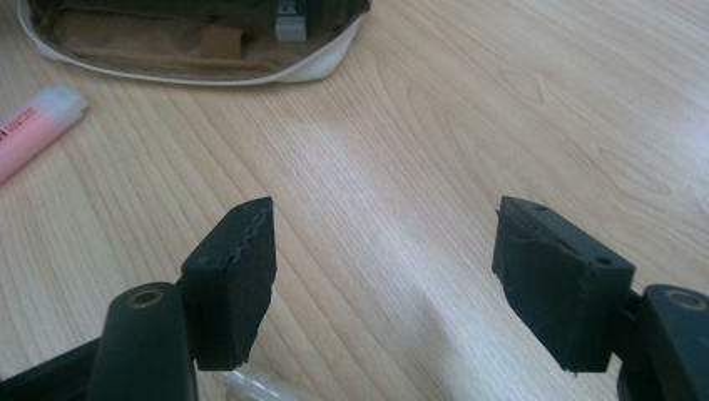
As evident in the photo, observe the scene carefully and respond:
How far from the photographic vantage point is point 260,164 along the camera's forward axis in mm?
191

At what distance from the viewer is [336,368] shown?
0.145m

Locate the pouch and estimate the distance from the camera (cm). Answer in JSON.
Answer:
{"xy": [191, 50], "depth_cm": 22.4}

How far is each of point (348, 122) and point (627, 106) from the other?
15.3 cm

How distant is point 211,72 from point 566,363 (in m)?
0.219

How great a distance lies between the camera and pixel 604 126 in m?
0.192

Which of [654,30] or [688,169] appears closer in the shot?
[688,169]

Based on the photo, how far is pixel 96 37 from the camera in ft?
0.770

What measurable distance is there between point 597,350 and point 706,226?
147 mm

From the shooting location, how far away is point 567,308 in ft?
0.237

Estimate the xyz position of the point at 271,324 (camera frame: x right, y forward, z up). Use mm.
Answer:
(-35, 154, -53)

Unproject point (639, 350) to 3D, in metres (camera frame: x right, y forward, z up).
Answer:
(0.050, 0.063, -0.026)

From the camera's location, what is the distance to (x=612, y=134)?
0.189 metres

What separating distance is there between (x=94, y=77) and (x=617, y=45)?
32.3 centimetres

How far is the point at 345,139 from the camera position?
19.6 cm

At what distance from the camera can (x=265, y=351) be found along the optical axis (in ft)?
0.491

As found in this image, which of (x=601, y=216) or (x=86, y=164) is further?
(x=86, y=164)

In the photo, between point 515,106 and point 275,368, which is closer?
point 275,368
